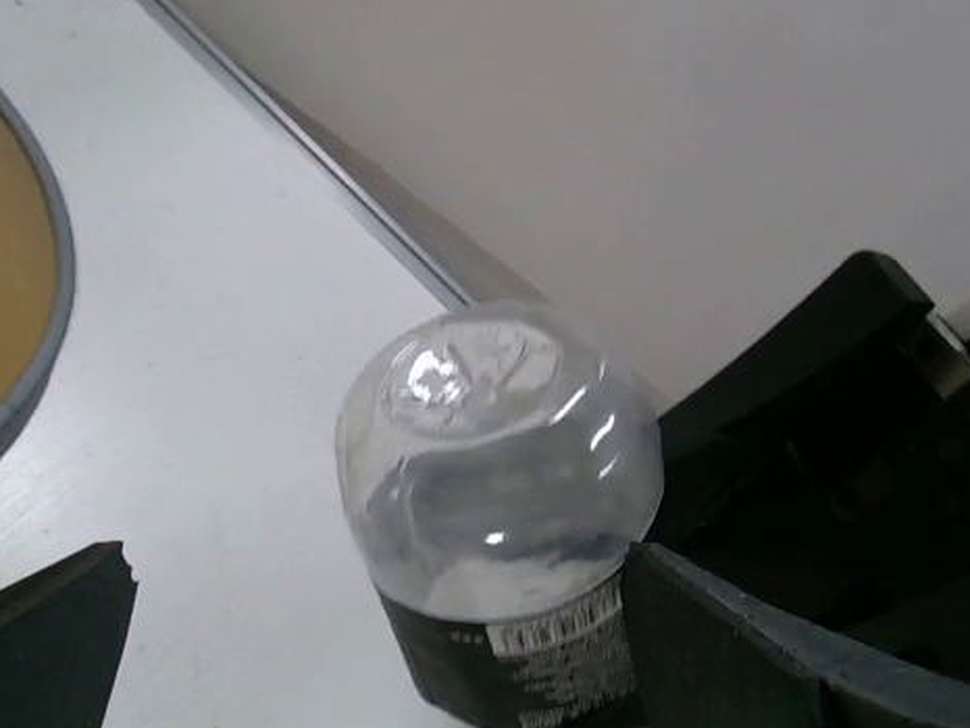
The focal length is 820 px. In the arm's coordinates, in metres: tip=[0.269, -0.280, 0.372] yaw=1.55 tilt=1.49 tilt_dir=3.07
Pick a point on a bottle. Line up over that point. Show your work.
Bottle: at (502, 448)
Going straight down, the gripper lands at: (371, 559)
Error right in the picture ~ 0.011 m
Error up in the picture ~ 0.012 m
Picture right, in the arm's axes = (cos(yaw), sin(yaw)) = (cos(1.55), sin(1.55)) = (0.021, 1.000)
Picture up, in the arm's axes = (-sin(yaw), cos(yaw)) = (-1.000, 0.021)
Move = error right * picture right + error up * picture up = 0.011 * (0.021, 1.000) + 0.012 * (-1.000, 0.021) = (-0.012, 0.011) m
Goal = tip + move = (0.269, -0.280) + (-0.012, 0.011) = (0.257, -0.269) m
Length of the move = sqrt((-0.012)**2 + 0.011**2) = 0.016 m
Lined up already (within 0.02 m)? 0.016 < 0.02, so yes
